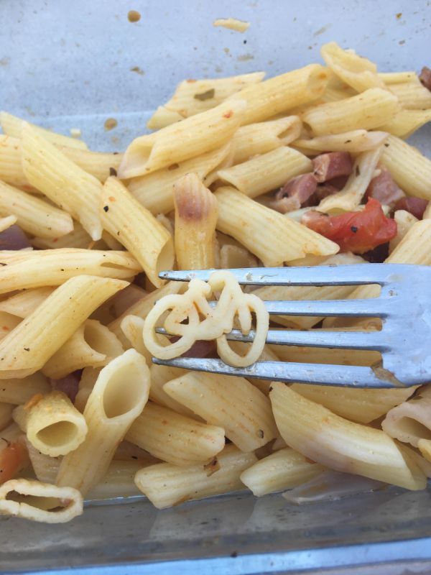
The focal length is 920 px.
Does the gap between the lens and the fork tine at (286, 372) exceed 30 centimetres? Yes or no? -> no
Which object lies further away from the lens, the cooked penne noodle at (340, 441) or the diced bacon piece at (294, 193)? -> The diced bacon piece, by depth.
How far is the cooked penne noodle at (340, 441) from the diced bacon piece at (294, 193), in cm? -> About 8.1 centimetres apart.
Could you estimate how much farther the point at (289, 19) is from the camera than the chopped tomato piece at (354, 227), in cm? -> 8.0 centimetres.
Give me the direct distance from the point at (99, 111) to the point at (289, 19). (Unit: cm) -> Around 7.9 centimetres, point to point.
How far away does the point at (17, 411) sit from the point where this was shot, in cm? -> 25.5 centimetres or so.
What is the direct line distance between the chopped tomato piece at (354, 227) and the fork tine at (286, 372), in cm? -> About 5.4 centimetres apart.
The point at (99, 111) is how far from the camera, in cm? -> Approximately 34.8 centimetres.
